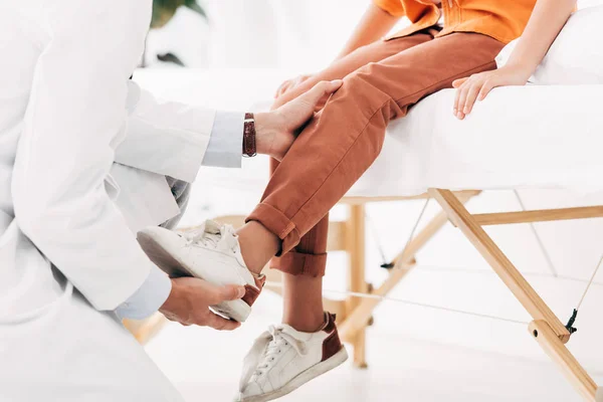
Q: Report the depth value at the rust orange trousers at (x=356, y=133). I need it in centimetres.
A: 168.6 centimetres
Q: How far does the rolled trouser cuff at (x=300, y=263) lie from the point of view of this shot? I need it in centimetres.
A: 182.3 centimetres
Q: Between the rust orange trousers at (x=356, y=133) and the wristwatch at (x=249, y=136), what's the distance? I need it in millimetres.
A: 158 millimetres
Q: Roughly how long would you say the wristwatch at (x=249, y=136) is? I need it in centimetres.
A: 6.4 centimetres
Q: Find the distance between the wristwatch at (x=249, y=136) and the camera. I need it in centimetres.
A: 169.4 centimetres
